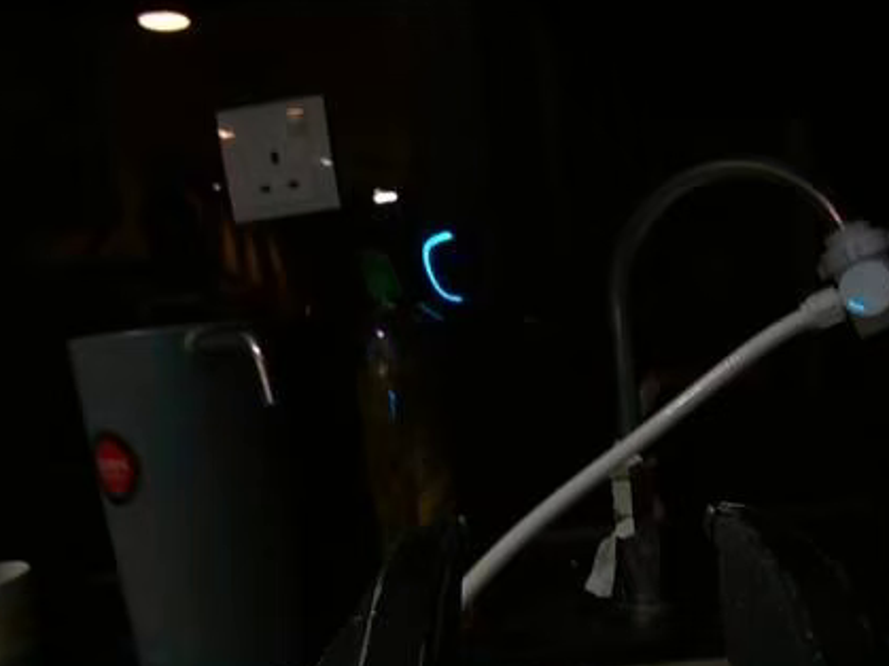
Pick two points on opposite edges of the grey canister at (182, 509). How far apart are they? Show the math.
Actual size ≈ 11.1 cm
Edges: (110, 526), (284, 487)
Size in pixels = √((284 − 110)² + (526 − 487)²) = 178 px
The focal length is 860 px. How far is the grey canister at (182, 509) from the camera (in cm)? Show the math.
Depth = focal length × actual size ÷ size in pixels = 860 × 11.1 ÷ 178 = 53.6 cm
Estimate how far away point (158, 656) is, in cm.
55.1
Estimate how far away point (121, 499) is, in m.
0.538
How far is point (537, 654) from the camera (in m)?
0.577
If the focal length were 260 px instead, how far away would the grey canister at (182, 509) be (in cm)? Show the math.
Depth = focal length × actual size ÷ size in pixels = 260 × 11.1 ÷ 178 = 16.2 cm
